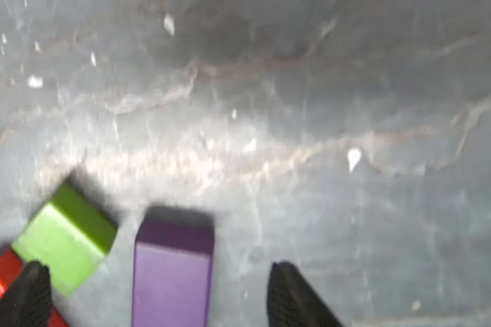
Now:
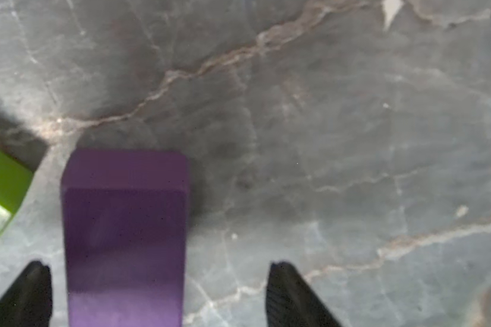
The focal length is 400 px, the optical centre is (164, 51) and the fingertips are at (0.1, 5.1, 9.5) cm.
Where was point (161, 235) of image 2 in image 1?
[194, 283]
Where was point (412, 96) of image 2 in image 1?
[372, 217]
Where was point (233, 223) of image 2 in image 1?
[245, 285]
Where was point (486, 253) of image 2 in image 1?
out of view
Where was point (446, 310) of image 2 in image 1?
out of view
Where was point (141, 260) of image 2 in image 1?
[180, 298]
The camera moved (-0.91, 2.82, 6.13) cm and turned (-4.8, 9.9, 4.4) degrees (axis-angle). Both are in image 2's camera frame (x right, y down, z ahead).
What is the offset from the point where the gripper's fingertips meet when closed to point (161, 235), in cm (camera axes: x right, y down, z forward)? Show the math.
Match in image 1: (194, 283)
Lens distortion: small, but non-square pixels can throw off triangulation
Depth by eye: about 8.8 cm
Right of the camera: about -0.1 cm
Down from the camera: about 3.8 cm
From the fingertips = (right, down, depth) - fingertips = (-0.1, 3.8, 8.8) - (0.1, 5.1, 9.5) = (-0.2, -1.3, -0.7) cm
Would the fingertips close on that exact spot? maybe
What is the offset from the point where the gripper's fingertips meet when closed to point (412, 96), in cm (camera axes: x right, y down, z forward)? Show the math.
Match in image 1: (372, 217)
Lens distortion: small
Without the rotation = (372, 217) rotated by (4.8, -9.9, -4.4) degrees = (296, 157)
Parallax in x = 296 - 412 = -116 px
Pixels from centre = 296 - 164 = 132 px
Depth = (focal length * move right - pixels from centre * move ahead) / parallax = (400 * (-0.91) - 132 * 6.13) / (-116) = (-364 - 809.16) / (-116) = -1173.16 / (-116) = 10.1 cm
Right of the camera = (x - centre x) * depth / focal length = (412 - 164) * 10.1 / 400 = 6.3 cm
Down from the camera = (y - centre y) * depth / focal length = (96 - 51) * 10.1 / 400 = 1.1 cm
From the fingertips = (right, down, depth) - fingertips = (6.3, 1.1, 10.1) - (0.1, 5.1, 9.5) = (6.2, -4.0, 0.6) cm
Would the fingertips close on that exact spot? no
